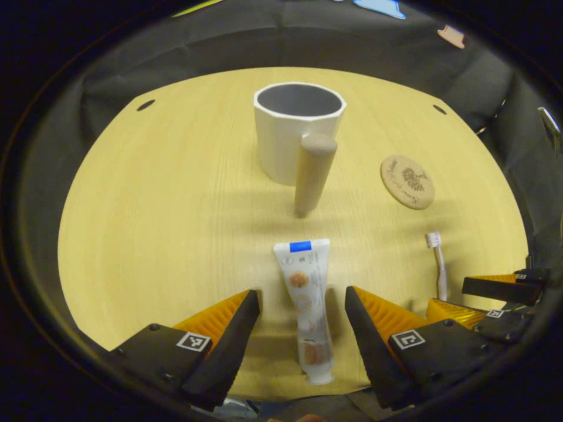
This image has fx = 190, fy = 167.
So how far away from us is pixel (x=365, y=213) in this picture? -> ~19.7cm.
So how far away from us is pixel (x=177, y=248) in this picture? -> ~17.7cm.
need distance pixel (x=365, y=213) to pixel (x=194, y=138) -> ~26.5cm.
Could you figure out which of pixel (x=194, y=138) and pixel (x=324, y=122) is farther away? -> Pixel (x=194, y=138).
How far from the camera would you say pixel (x=221, y=224) is? -> ~19.0cm.
